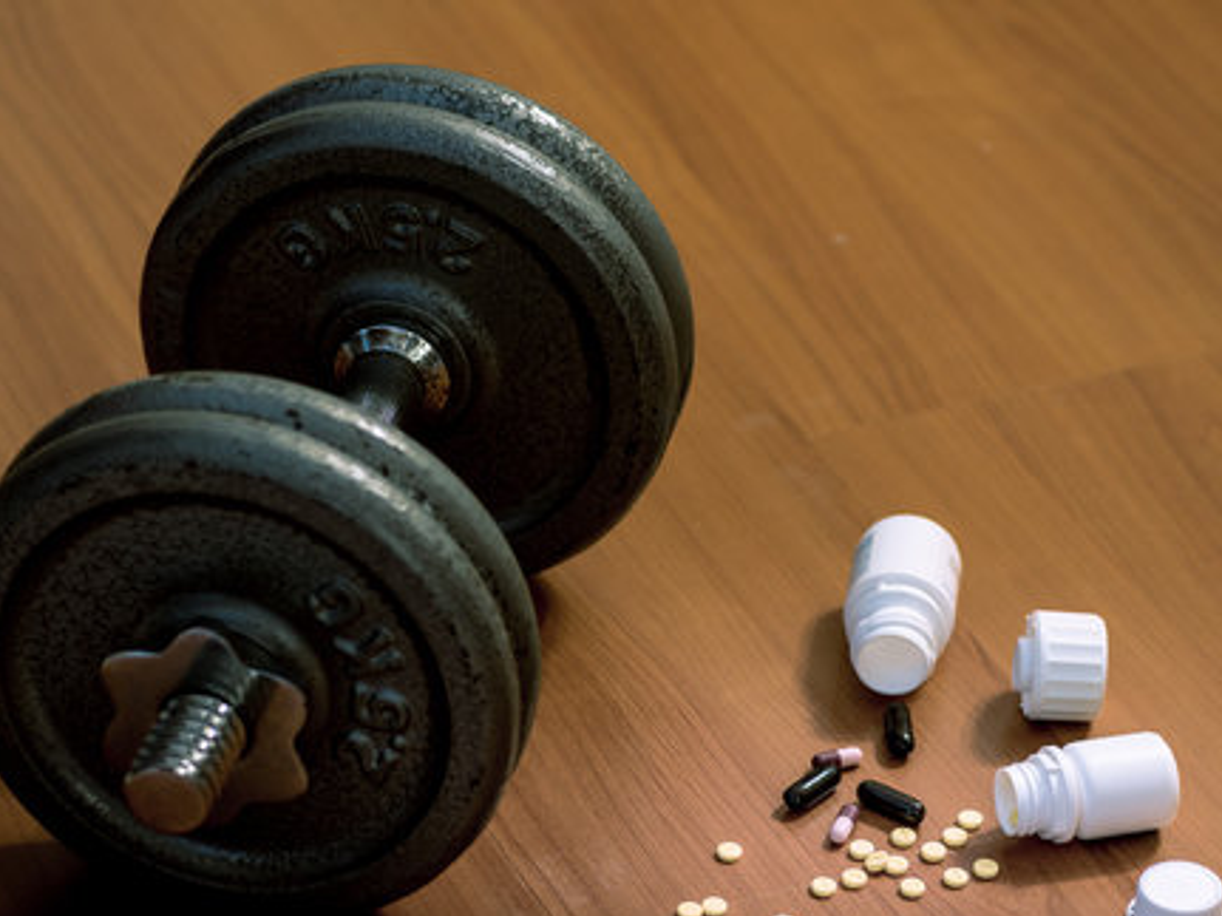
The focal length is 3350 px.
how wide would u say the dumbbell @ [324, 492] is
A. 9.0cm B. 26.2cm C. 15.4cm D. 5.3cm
C
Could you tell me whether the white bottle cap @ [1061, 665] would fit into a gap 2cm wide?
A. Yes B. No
B
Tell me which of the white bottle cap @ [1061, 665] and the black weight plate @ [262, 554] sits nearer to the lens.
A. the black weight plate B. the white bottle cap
A
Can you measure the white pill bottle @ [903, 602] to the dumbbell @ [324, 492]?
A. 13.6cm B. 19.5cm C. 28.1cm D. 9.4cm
C
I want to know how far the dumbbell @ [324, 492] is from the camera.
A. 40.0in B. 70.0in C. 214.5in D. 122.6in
A
